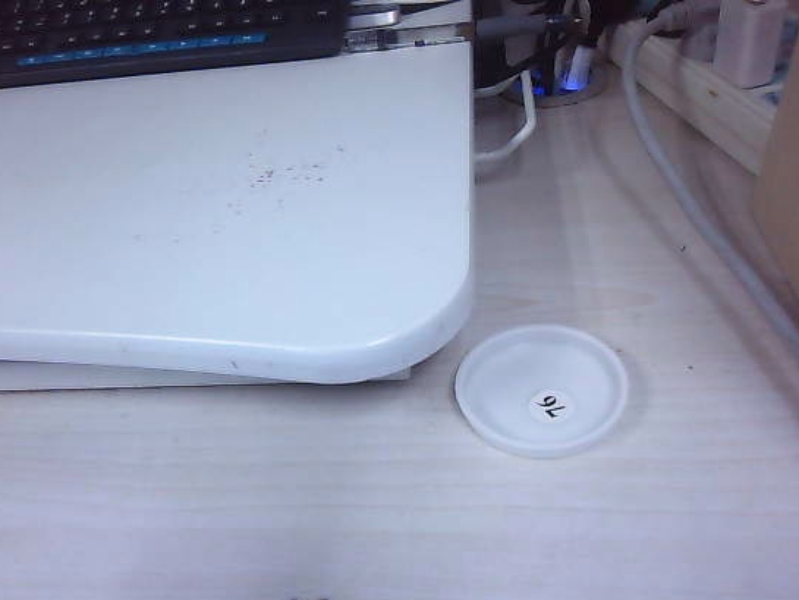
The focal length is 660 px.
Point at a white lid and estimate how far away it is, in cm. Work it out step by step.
Location: (541, 389)
Endpoints: (453, 391), (629, 391)
Size in pixels = 629 - 453 = 176 px
Real size ≈ 7.0 cm
Distance from the camera = focal length × real size / size in pixels = 660 × 7.0 / 176 = 26.2 cm
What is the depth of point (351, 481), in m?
0.259
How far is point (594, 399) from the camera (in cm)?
27.0
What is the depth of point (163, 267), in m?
0.287
